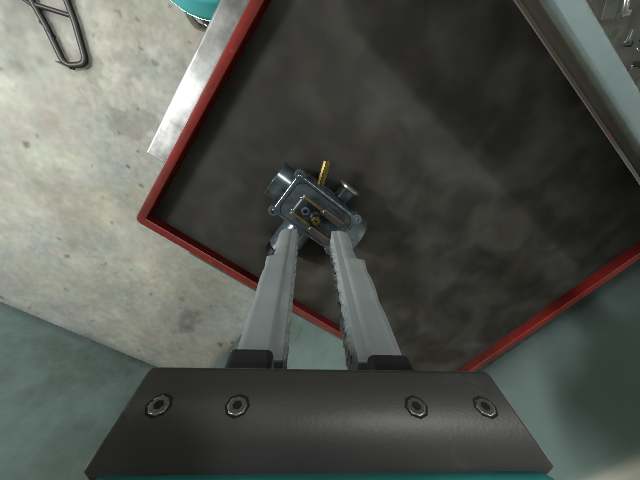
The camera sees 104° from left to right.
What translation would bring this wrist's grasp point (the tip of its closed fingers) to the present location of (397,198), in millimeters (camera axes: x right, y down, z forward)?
(83, -43, 88)

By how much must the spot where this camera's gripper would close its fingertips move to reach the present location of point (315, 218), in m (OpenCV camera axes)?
(0.000, -0.018, 0.036)

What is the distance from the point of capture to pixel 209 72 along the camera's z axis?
0.23 metres

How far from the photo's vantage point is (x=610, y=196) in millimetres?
263

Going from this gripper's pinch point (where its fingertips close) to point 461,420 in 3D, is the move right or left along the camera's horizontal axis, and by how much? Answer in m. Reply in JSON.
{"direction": "right", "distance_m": 0.033}

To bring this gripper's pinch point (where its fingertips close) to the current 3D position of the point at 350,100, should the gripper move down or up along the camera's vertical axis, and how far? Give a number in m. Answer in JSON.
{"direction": "up", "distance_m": 0.121}

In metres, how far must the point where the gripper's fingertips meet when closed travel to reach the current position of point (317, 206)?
0.05

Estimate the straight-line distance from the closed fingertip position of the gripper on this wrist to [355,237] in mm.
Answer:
72

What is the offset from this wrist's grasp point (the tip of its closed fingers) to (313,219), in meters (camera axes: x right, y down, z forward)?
(-0.001, -0.018, 0.037)

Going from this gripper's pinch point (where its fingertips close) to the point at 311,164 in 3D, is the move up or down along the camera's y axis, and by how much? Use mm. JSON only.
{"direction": "up", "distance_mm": 72}

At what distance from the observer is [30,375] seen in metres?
1.29

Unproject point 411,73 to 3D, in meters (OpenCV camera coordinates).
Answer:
(0.076, -0.139, 0.211)

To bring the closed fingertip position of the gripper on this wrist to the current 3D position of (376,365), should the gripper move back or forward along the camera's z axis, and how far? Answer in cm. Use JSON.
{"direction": "back", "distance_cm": 9.6}

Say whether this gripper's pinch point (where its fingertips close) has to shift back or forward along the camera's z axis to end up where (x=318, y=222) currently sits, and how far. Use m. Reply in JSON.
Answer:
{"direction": "forward", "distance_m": 0.038}

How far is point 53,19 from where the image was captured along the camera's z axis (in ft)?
3.02

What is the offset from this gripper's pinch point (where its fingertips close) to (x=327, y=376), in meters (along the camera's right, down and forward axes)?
(0.006, 0.030, -0.110)

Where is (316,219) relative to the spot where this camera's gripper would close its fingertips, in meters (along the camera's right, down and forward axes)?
(0.001, -0.018, 0.037)
